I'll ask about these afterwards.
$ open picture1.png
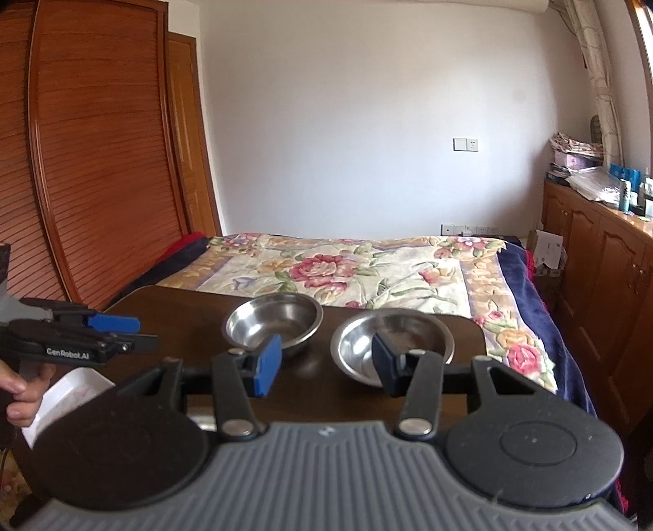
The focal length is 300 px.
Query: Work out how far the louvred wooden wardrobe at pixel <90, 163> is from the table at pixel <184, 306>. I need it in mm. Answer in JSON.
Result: {"answer_mm": 829}
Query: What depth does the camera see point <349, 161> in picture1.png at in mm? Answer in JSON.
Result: {"answer_mm": 1962}
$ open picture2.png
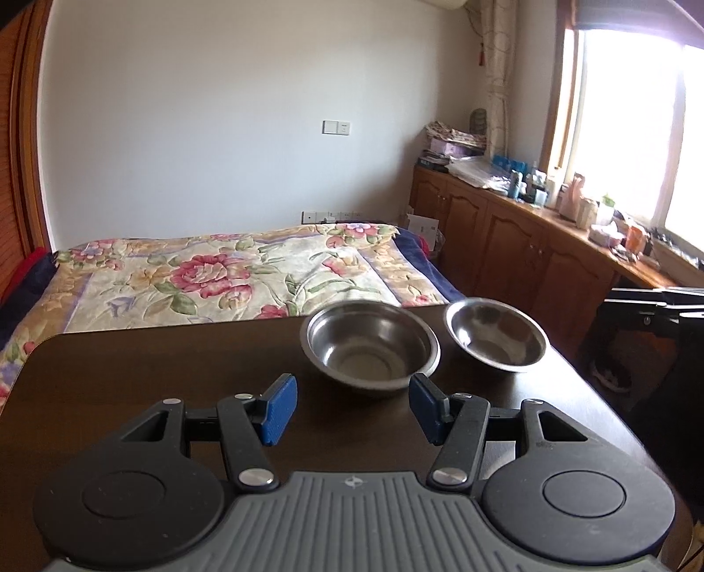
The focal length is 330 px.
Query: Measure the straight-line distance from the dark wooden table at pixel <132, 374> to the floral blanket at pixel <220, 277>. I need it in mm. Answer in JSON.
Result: {"answer_mm": 717}
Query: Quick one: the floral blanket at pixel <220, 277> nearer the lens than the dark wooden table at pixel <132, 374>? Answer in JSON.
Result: {"answer": false}
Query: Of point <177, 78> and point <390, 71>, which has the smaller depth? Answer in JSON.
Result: {"answer": "point <177, 78>"}
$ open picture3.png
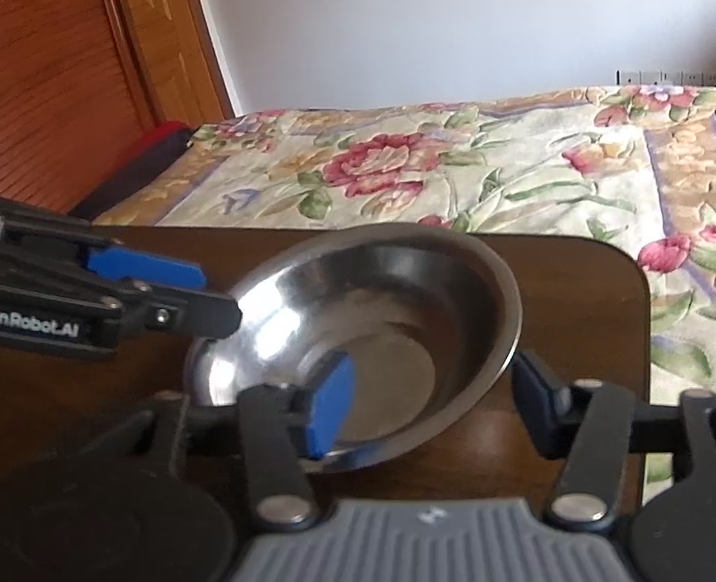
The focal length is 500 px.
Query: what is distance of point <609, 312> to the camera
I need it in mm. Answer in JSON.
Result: {"answer_mm": 199}
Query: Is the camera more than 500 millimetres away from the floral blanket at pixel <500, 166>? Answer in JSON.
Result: {"answer": true}
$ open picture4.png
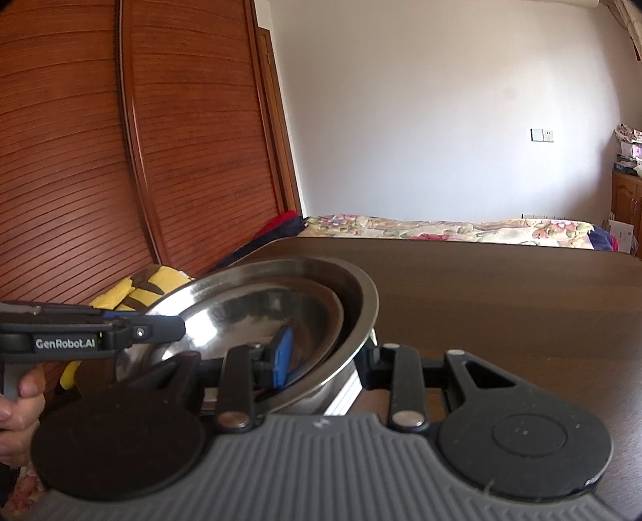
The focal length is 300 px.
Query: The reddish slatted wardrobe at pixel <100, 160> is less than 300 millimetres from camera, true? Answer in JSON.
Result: {"answer": false}
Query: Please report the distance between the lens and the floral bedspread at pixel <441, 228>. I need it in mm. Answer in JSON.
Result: {"answer_mm": 1259}
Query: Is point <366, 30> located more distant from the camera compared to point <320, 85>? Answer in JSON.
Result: {"answer": false}
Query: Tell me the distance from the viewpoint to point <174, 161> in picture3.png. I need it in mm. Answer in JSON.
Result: {"answer_mm": 1230}
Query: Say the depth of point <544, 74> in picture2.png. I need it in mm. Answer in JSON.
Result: {"answer_mm": 1277}
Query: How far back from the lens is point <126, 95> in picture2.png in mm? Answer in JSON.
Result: {"answer_mm": 1191}
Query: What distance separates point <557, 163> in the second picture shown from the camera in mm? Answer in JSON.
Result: {"answer_mm": 1460}
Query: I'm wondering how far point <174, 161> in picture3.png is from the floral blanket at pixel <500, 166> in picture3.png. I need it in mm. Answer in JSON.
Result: {"answer_mm": 831}
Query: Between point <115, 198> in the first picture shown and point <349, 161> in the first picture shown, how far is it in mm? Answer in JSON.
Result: {"answer_mm": 1479}
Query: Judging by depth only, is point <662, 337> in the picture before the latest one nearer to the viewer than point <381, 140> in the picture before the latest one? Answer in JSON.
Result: {"answer": true}
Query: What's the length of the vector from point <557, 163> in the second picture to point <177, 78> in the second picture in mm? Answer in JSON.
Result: {"answer_mm": 2164}
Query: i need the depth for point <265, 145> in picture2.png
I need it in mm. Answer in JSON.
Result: {"answer_mm": 1688}
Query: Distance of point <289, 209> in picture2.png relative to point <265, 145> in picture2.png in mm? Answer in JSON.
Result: {"answer_mm": 438}
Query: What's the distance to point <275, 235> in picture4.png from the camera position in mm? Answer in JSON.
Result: {"answer_mm": 1251}
